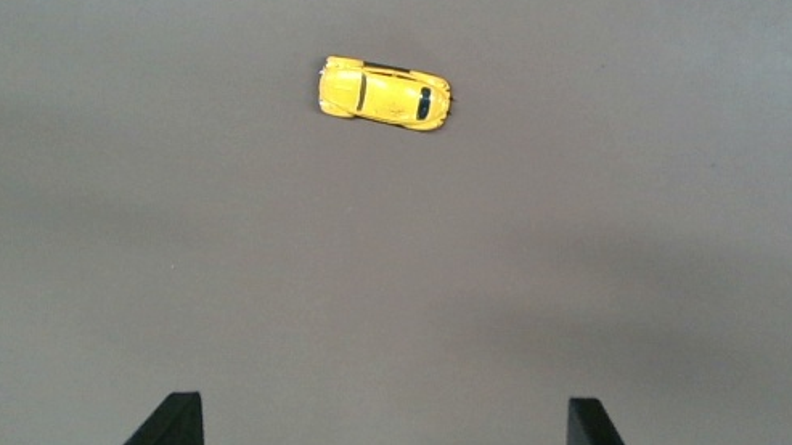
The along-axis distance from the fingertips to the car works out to 33.7cm.
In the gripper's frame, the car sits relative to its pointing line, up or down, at 9.2cm up.
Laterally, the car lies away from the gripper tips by 2.2cm to the left.
